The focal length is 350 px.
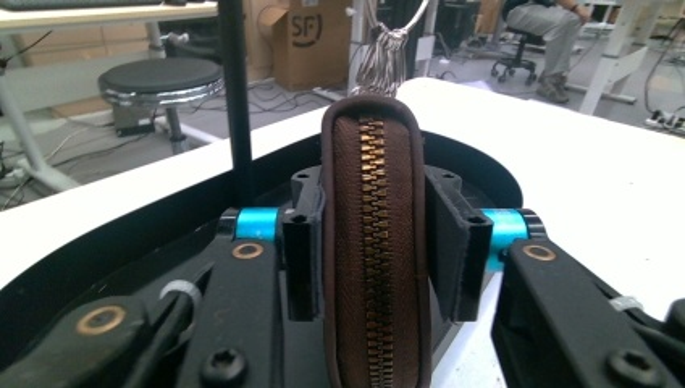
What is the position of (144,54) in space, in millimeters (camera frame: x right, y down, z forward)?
(-878, -618, 1553)

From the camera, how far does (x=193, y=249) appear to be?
0.197 metres

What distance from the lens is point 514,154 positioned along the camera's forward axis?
0.326 meters

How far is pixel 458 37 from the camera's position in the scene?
3441mm

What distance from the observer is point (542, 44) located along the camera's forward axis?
112.52 inches

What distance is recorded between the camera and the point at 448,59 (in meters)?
3.390

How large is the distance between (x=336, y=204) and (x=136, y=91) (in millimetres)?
926

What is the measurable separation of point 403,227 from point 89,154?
1.902m

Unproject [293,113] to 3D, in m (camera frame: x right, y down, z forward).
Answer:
(-0.284, -0.466, 2.078)

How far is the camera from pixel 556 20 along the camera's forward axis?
2532mm

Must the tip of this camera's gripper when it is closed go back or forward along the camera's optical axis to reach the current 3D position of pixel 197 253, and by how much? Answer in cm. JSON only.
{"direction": "forward", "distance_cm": 8.4}

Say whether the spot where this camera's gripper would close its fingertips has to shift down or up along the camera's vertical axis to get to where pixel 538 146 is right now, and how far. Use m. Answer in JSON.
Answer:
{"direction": "up", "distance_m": 0.052}

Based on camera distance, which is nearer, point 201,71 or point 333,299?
point 333,299

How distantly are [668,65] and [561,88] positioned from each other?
85.4 cm

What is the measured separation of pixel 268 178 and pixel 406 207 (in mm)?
166

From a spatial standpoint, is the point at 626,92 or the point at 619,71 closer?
the point at 619,71

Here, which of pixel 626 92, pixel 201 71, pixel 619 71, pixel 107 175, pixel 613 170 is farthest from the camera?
pixel 626 92

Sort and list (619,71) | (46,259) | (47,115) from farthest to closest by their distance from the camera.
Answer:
(619,71), (47,115), (46,259)

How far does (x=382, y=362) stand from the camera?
90 millimetres

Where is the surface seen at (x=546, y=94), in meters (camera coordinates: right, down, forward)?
(1.583, -0.753, 2.674)

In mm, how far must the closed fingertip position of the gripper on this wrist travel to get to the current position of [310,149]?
158

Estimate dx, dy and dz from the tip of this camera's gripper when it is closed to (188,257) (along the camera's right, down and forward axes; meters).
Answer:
(-0.095, 0.029, 0.080)

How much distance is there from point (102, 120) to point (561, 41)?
310.3 centimetres

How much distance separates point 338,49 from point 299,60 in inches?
11.38

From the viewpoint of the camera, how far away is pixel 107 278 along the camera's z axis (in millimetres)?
173

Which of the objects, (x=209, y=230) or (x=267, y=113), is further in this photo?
(x=267, y=113)

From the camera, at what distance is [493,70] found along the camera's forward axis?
3.173m
